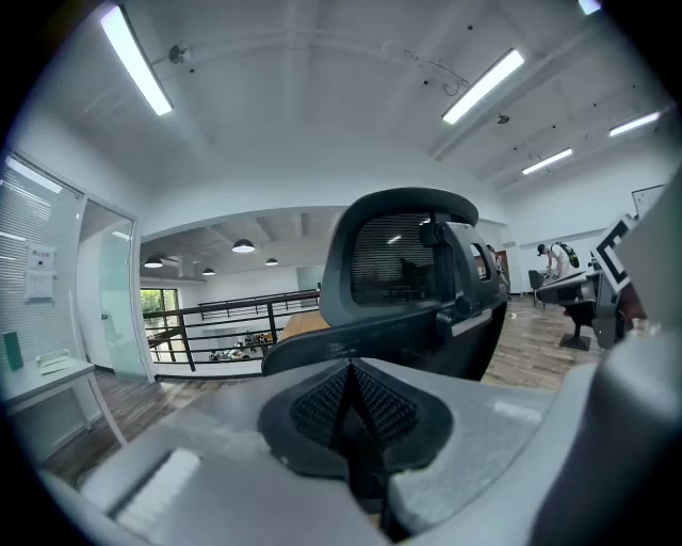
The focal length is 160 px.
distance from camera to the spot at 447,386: 5.8 centimetres.
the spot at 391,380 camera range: 7.3 centimetres.
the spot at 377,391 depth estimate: 7.7 centimetres.
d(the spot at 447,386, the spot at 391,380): 2.8 centimetres.
